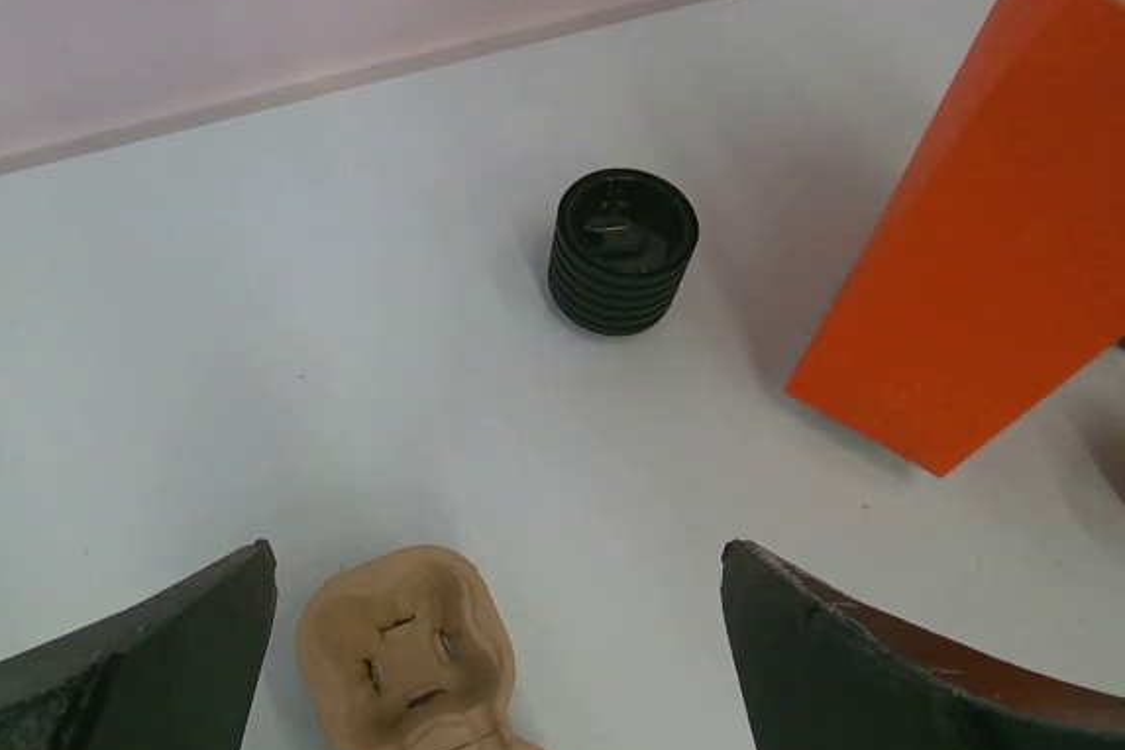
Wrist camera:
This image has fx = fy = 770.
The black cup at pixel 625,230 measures 8.5 cm across.
